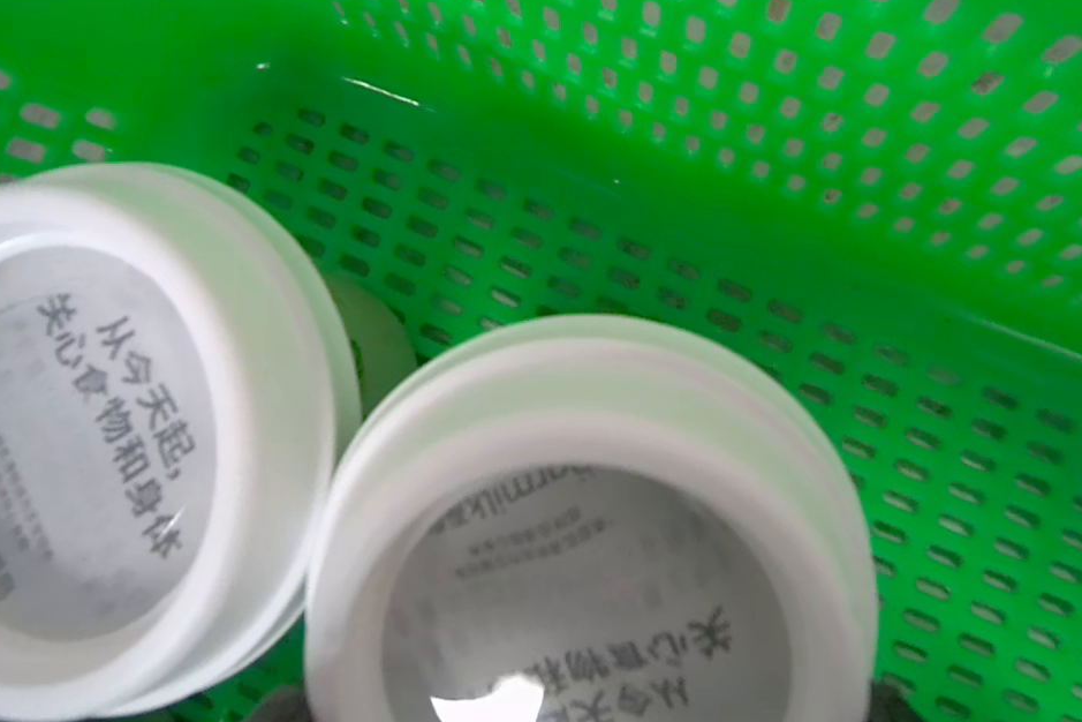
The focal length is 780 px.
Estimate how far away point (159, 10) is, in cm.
15.8
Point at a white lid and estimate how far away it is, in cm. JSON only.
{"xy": [591, 493], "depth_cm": 8.8}
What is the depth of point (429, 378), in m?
0.092
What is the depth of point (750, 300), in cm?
16.6
